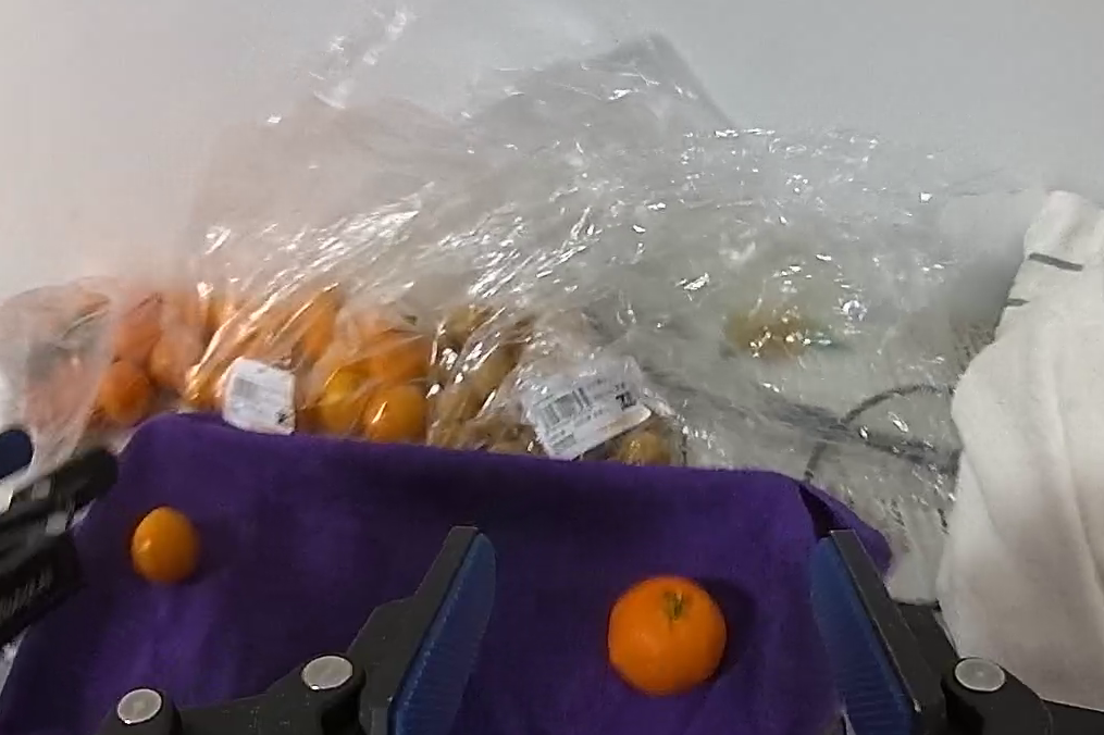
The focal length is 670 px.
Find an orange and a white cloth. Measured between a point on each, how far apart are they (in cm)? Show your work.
Orange: at (667, 625), depth ≈ 21.8 cm
White cloth: at (1077, 561), depth ≈ 19.4 cm
Offset in the image plane ≈ 14.5 cm
Depth offset = 21.8 - 19.4 = 2.4 cm
Distance = √(offset in the image plane² + depth offset²) = √(14.5² + 2.4²) = 14.7 cm
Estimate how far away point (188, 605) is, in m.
0.242
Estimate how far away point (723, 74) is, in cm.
32.4
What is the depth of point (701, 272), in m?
0.323
